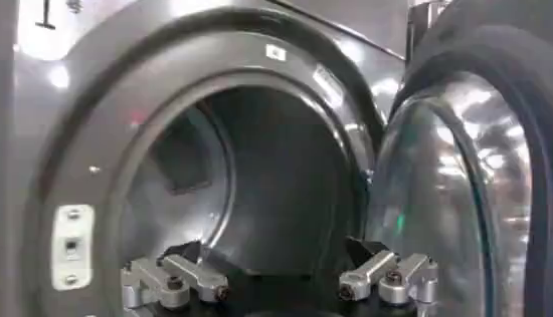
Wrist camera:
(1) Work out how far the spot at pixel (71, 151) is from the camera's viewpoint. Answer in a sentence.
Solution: The estimated depth of the spot at pixel (71, 151) from the camera is 33.2 centimetres.
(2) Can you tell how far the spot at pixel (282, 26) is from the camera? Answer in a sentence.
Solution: The estimated depth of the spot at pixel (282, 26) from the camera is 48.3 centimetres.
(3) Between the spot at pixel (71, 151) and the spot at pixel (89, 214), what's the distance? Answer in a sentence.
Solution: In the real scene, the spot at pixel (71, 151) and the spot at pixel (89, 214) are separated by 7.0 centimetres, point to point.
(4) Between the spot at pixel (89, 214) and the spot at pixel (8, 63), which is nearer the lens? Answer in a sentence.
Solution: In this photo, of the spot at pixel (8, 63) and the spot at pixel (89, 214), the one closer to the camera is the spot at pixel (8, 63).
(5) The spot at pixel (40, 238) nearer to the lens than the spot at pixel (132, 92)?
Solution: yes
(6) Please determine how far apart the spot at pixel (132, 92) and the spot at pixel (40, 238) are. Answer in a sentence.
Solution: As the crow flies, the spot at pixel (132, 92) to the spot at pixel (40, 238) is 17.9 centimetres.
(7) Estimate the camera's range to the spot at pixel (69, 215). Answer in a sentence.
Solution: The distance from the camera to the spot at pixel (69, 215) is 33.5 centimetres.
